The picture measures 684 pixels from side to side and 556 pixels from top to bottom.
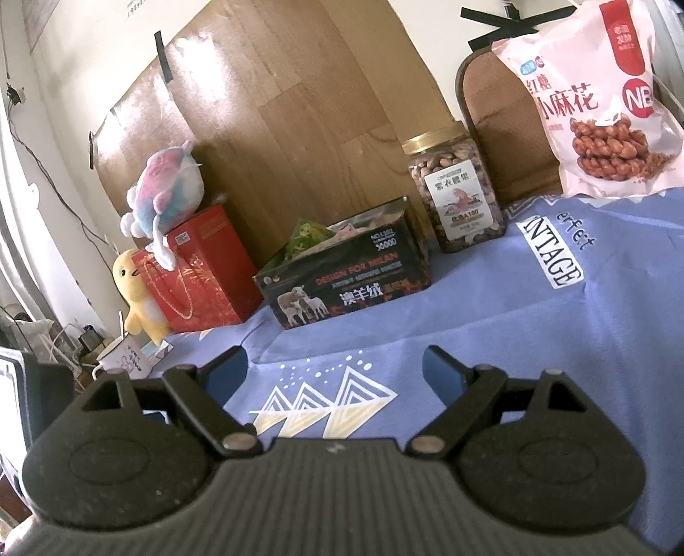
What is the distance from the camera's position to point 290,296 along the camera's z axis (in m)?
0.389

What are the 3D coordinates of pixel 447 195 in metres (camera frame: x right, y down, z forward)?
(0.138, -0.094, 0.358)

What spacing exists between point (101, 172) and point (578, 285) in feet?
3.049

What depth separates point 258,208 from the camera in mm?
559

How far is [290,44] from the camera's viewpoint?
0.390 m

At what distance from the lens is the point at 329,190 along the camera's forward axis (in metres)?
0.508

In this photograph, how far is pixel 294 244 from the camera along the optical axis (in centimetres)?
44.0

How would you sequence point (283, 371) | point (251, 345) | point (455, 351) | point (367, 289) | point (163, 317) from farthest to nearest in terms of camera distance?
point (163, 317) > point (251, 345) > point (367, 289) > point (283, 371) > point (455, 351)

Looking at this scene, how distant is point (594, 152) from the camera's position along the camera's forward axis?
0.835ft

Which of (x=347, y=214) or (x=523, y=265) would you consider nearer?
(x=523, y=265)

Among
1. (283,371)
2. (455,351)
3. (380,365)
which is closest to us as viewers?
(455,351)

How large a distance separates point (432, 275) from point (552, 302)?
16.4 cm

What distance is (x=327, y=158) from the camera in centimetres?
48.0

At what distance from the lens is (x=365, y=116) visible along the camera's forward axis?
1.411 ft

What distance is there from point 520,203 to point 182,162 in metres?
0.532

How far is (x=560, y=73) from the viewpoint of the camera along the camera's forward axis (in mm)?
235

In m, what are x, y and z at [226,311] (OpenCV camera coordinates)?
(-0.181, 0.065, 0.522)

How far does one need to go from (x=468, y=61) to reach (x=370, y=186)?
0.250 meters

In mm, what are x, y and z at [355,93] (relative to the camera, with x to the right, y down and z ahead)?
(33, -264, 414)

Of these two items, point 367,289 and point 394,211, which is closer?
point 367,289

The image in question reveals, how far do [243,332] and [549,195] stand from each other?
48.7cm

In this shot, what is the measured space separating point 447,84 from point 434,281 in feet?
0.929

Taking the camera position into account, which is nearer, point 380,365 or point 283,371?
point 380,365
